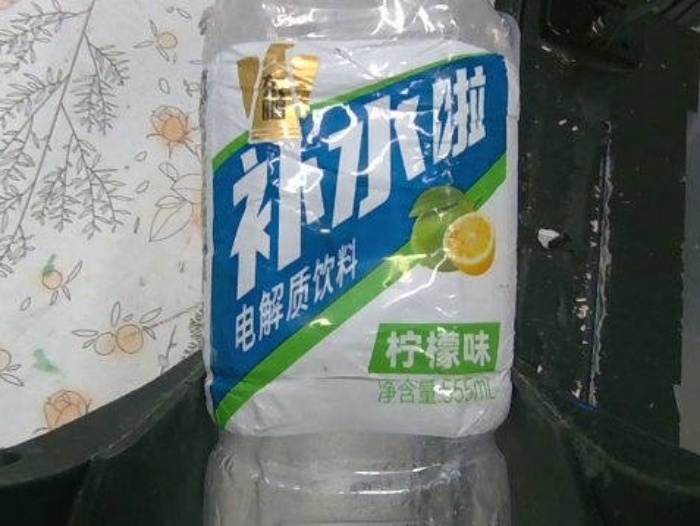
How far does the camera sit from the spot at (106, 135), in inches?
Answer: Approximately 10.8 in.
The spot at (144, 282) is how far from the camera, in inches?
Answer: Estimated at 10.2 in.
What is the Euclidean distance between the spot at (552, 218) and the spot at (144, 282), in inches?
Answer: I get 8.6 in.
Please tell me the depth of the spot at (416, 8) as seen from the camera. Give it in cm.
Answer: I'd estimate 10.5 cm.
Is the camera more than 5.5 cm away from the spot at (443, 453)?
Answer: Yes.
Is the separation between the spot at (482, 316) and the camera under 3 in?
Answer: No.
